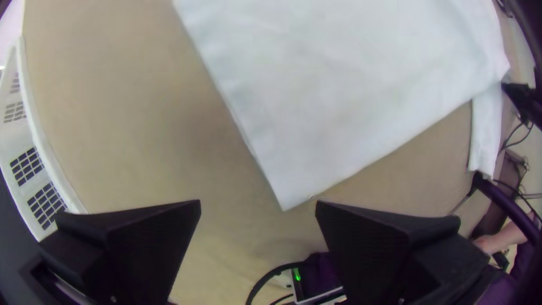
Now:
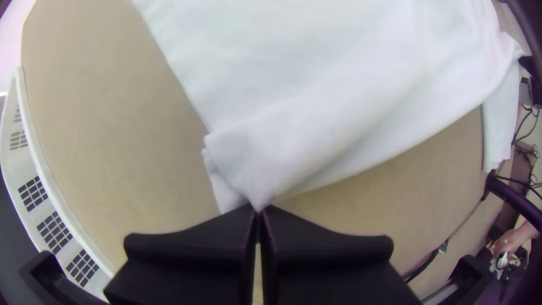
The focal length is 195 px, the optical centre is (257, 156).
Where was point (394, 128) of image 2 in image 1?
[389, 108]
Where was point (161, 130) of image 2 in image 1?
[170, 90]
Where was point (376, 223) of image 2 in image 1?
[367, 198]
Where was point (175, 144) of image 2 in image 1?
[183, 105]
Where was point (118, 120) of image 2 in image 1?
[127, 81]
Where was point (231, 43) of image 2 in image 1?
[246, 15]
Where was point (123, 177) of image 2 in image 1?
[126, 137]
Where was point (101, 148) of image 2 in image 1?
[105, 109]
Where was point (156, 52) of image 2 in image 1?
[172, 17]
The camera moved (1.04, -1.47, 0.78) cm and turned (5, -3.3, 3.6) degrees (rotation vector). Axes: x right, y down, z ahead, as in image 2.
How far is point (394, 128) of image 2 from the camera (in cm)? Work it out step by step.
Same point in image 1: (389, 108)
Lens distortion: too large to triangulate
Depth ≈ 12.7 cm
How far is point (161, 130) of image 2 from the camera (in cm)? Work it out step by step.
Same point in image 1: (170, 90)
Lens distortion: too large to triangulate
Depth ≈ 13.1 cm
